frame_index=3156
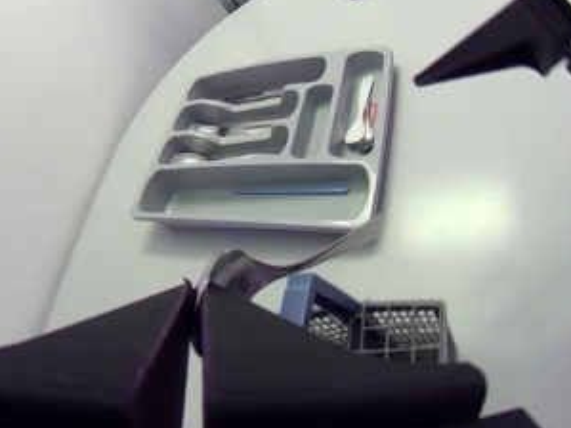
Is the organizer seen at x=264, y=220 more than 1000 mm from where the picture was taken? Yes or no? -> No.
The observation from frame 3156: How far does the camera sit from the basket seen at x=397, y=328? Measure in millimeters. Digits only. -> 297
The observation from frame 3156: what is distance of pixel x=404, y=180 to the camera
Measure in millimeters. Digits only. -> 496
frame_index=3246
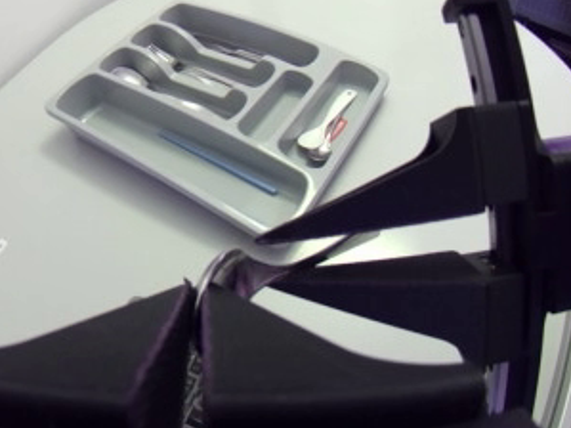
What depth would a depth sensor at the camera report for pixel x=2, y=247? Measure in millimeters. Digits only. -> 434
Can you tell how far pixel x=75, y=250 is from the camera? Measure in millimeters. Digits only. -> 434
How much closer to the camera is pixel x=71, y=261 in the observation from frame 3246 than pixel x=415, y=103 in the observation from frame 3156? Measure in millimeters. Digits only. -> 114
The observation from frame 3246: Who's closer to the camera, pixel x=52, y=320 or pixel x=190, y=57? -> pixel x=52, y=320
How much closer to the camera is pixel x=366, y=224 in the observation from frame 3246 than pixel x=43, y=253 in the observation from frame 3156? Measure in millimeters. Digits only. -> 568
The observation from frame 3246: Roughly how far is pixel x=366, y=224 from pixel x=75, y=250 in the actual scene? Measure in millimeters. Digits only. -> 398
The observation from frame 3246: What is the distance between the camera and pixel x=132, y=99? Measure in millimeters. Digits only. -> 513
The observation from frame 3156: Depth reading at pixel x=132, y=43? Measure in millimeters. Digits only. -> 923
